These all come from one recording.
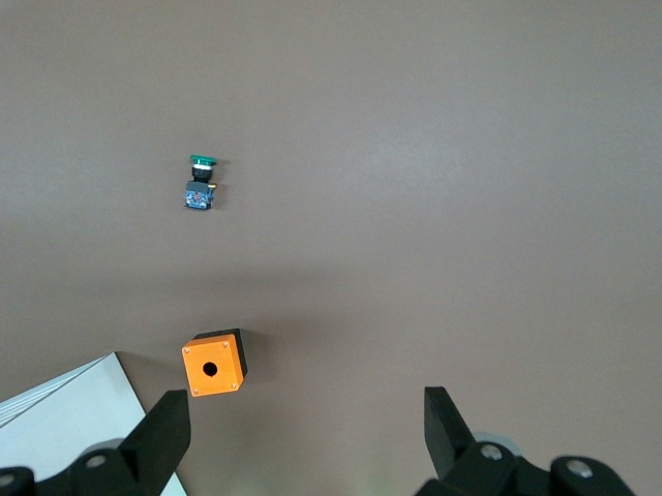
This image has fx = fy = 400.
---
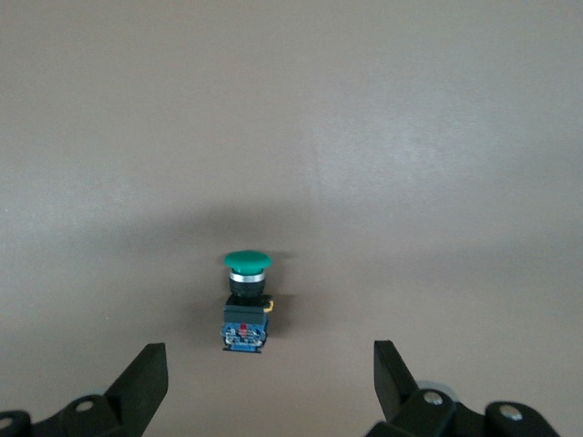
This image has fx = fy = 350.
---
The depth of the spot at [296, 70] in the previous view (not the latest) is 0.597 m.
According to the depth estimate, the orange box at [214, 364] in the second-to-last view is 0.595 m from the camera.
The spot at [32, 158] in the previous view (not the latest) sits 0.619 m from the camera.
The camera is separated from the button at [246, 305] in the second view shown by 0.282 m.
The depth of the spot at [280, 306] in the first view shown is 0.640 m.
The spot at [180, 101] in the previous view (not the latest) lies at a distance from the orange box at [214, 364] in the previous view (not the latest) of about 0.402 m.
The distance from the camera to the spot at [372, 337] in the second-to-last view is 0.642 m.
